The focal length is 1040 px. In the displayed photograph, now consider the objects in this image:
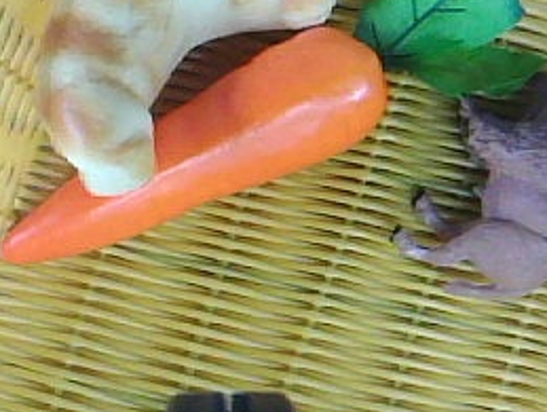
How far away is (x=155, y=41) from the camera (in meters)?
0.334

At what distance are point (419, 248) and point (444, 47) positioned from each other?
6.9cm

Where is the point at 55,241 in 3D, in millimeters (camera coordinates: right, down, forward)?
(-73, 12, 344)

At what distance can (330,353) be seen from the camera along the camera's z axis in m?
0.353

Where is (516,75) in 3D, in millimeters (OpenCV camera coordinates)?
(83, -45, 362)

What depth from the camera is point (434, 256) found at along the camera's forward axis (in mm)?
352

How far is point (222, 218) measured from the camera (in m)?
0.364

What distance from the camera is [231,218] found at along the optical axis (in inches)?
14.29

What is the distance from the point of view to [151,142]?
1.060 feet

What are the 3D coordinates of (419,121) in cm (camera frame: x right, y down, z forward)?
(5.2, -3.0, 37.5)

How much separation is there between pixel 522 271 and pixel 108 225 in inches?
5.37

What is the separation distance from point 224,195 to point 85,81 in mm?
62

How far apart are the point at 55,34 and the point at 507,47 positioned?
0.514 ft

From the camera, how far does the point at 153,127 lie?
0.344 meters

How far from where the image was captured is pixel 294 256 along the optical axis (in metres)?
0.361

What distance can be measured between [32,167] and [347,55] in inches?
4.53

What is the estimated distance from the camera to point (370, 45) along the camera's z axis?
0.366 meters
